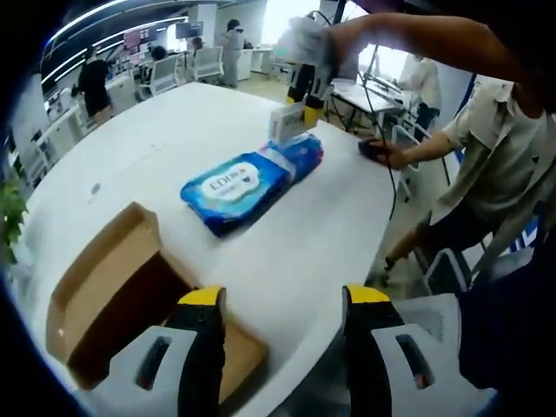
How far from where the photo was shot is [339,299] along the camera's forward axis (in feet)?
0.80

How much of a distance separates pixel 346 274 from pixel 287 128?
10.44 inches

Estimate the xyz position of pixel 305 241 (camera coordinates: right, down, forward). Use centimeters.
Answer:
(3.4, 5.7, 29.7)

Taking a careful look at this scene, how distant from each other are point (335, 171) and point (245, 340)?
388mm

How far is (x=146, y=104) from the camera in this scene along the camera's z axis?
610mm

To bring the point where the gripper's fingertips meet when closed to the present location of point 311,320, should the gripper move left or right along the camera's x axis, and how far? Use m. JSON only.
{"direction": "right", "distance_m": 0.040}

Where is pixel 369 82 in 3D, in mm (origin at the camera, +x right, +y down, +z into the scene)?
(862, -1272, 1396)

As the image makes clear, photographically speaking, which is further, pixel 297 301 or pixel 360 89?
pixel 360 89

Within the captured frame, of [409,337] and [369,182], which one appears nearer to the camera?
[409,337]

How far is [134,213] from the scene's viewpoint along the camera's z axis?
0.24 meters

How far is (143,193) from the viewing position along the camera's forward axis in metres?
0.30

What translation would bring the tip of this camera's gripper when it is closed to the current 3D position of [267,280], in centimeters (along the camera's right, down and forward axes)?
(-2.3, 5.5, 12.6)

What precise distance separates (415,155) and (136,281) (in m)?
0.68

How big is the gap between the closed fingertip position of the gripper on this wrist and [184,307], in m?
0.07

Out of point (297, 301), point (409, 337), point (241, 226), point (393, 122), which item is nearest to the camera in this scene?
point (409, 337)

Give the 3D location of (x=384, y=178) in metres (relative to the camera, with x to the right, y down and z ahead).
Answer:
(0.269, -0.078, 0.440)

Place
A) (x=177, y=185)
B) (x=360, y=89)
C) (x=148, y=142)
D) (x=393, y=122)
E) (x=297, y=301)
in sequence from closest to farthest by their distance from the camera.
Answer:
(x=297, y=301)
(x=177, y=185)
(x=148, y=142)
(x=360, y=89)
(x=393, y=122)

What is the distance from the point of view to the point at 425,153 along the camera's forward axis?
1.357 ft

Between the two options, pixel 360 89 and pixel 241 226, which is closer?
pixel 241 226

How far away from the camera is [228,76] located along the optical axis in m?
2.76

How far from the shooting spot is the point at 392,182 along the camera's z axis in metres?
0.43

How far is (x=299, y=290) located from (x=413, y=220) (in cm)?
165.5

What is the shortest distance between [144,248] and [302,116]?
1.059ft

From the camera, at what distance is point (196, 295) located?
3.47 inches

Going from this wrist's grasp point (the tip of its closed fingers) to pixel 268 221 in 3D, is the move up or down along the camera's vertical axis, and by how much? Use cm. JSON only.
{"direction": "up", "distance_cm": 2.6}

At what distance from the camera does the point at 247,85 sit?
3076 mm

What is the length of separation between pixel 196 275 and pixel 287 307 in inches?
5.46
